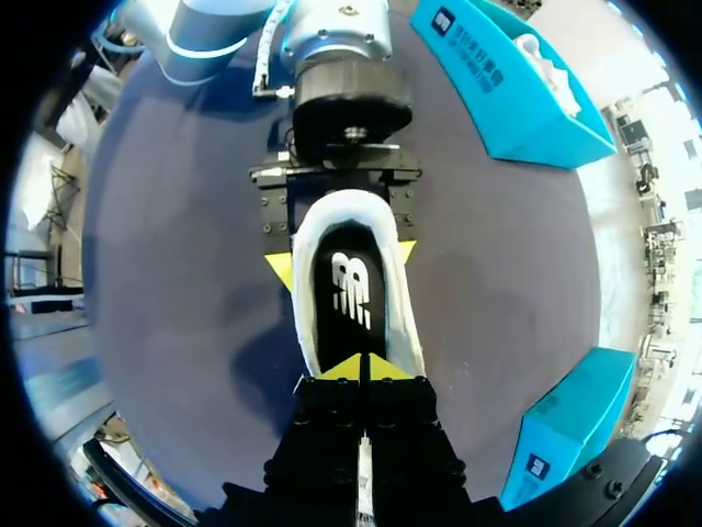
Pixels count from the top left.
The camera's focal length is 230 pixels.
(1) Which one is more in the foreground, the black insole seen at (351, 290) or pixel (534, 357)?
Solution: The black insole seen at (351, 290)
(2) Give me the range from the camera to pixel (508, 418). Roughly is fine.
Solution: Approx. 258 mm
(3) Is pixel (525, 201) nearer the camera than pixel (250, 163), or is it the reverse?
Solution: Pixel (250, 163)
(4) What's the distance to pixel (302, 195) from the camera position? Roughly is fine.
Solution: Approx. 213 mm
(5) Estimate how far from the lens pixel (259, 378) is. Roughly is fine.
Solution: Approx. 197 mm
(6) How far off is the black insole seen at (351, 290) from pixel (525, 201)? Roughly is fine.
Solution: Approx. 292 mm
